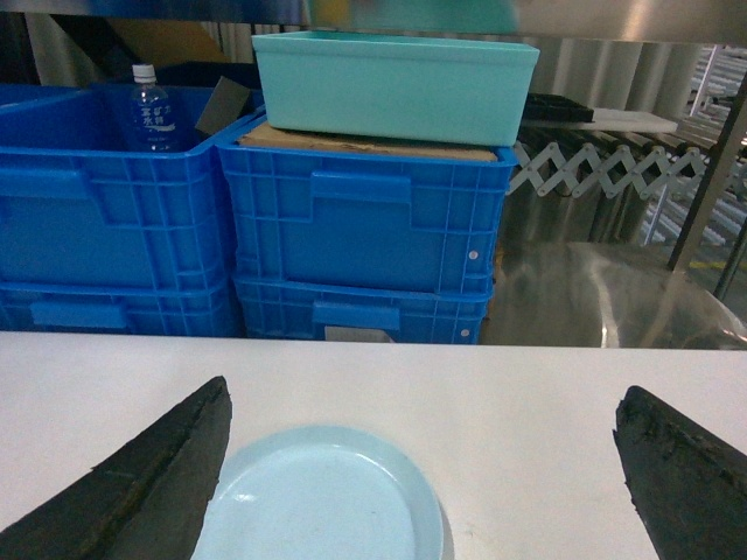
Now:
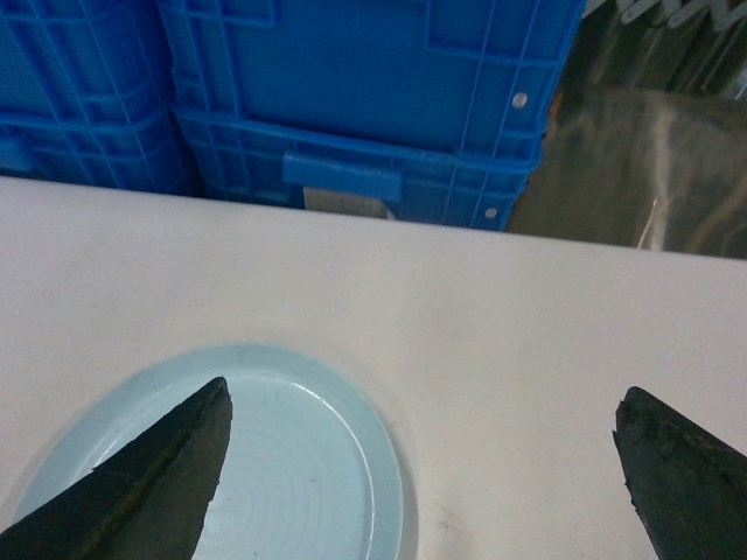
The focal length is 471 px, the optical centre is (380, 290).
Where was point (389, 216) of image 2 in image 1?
[391, 341]
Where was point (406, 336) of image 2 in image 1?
[420, 416]
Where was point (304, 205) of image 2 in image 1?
[325, 339]
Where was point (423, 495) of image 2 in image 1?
[451, 515]
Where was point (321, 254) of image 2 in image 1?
[349, 369]
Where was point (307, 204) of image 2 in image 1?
[327, 338]
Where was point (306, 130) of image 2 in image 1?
[329, 284]
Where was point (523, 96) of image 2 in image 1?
[475, 252]
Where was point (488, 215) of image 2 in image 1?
[463, 334]
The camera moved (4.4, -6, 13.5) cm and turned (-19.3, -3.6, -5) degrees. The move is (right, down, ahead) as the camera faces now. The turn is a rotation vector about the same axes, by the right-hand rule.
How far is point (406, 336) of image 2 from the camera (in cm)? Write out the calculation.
Match in image 1: (420, 416)
Lens distortion: small
Corrected for the turn = (420, 416) rotated by (19.3, 3.6, 5) degrees = (444, 259)
Shift in y = 259 − 336 = -77 px
Pixels from centre = 259 − 290 = -31 px
Depth = (focal length × move down − pixels from centre × move ahead) / shift = (471 × (-6) − (-31) × 13.5) / (-77) = (-2826 − (-418.5)) / (-77) = -2407.5 / (-77) = 31.3 cm
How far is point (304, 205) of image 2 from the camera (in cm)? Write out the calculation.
Match in image 1: (325, 339)
Lens distortion: small
Corrected for the turn = (325, 339) rotated by (19.3, 3.6, 5) degrees = (357, 175)
Shift in x = 357 − 304 = 53 px
Pixels from centre = 357 − 380 = -23 px
Depth = (focal length × move right − pixels from centre × move ahead) / shift = (471 × 4.4 − (-23) × 13.5) / 53 = (2072.4 − (-310.5)) / 53 = 2382.9 / 53 = 45.0 cm
